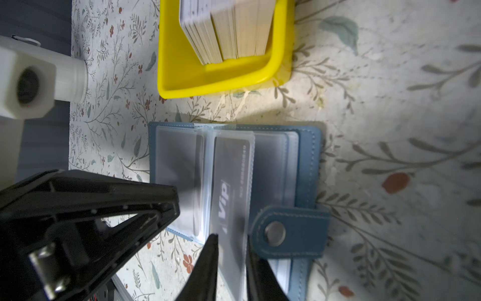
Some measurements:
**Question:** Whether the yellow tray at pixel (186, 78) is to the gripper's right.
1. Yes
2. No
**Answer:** 2

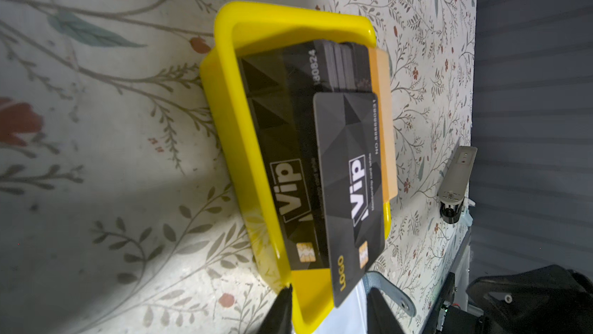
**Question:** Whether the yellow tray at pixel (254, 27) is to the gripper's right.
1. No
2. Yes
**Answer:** 1

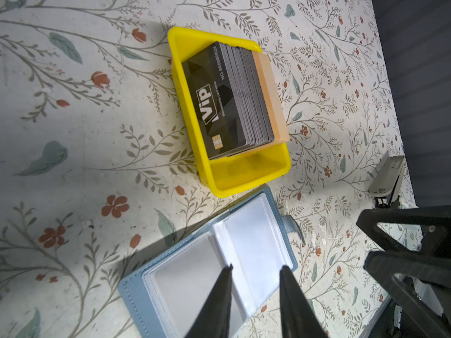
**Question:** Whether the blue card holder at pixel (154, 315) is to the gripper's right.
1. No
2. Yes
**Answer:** 1

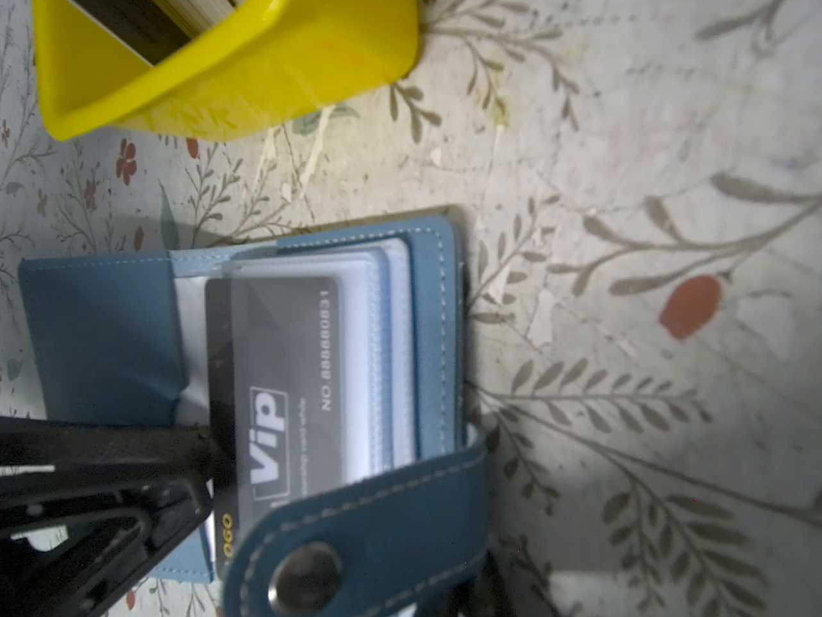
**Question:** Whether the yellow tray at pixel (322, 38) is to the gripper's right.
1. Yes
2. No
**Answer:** 2

